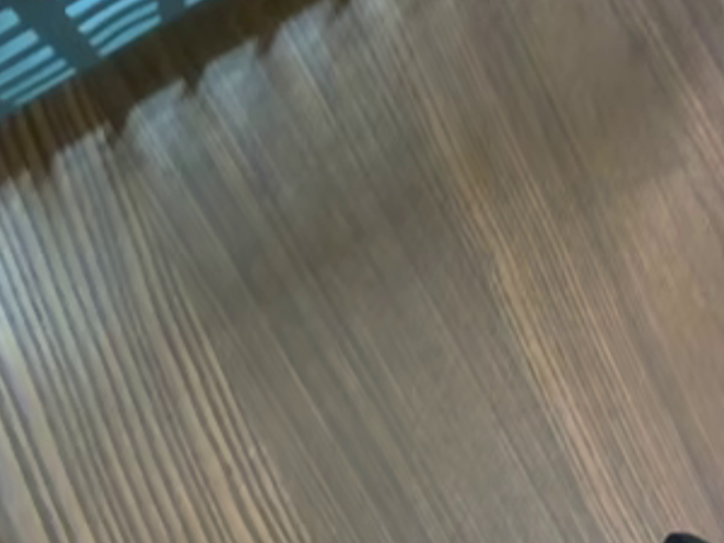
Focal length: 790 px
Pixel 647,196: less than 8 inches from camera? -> no
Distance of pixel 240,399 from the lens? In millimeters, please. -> 338 millimeters or so.
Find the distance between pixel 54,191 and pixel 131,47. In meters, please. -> Roughly 0.07 meters in a straight line.
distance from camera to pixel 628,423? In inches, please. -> Depth: 14 inches.
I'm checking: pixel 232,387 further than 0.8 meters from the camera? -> no
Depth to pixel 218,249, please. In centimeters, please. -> 34 centimeters, roughly.
